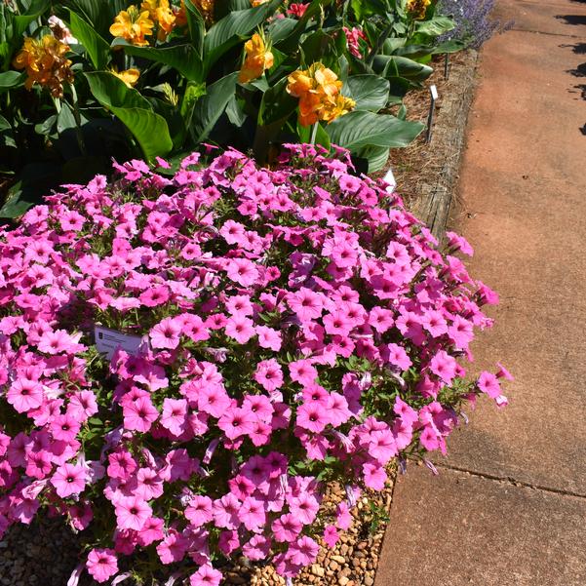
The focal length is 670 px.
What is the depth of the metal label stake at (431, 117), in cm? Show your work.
Edges: (434, 84), (429, 142)
Actual size ≈ 38.7 cm
Apparent size = sqrt((434 - 429)^2 + (142 - 84)^2) = 58 px
Depth = focal length * actual size / apparent size = 670 * 38.7 / 58 = 447.1 cm
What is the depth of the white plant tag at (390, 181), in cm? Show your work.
Edges: (387, 171), (393, 191)
Actual size ≈ 9.4 cm
Apparent size = sqrt((393 - 387)^2 + (191 - 171)^2) = 21 px
Depth = focal length * actual size / apparent size = 670 * 9.4 / 21 = 299.9 cm
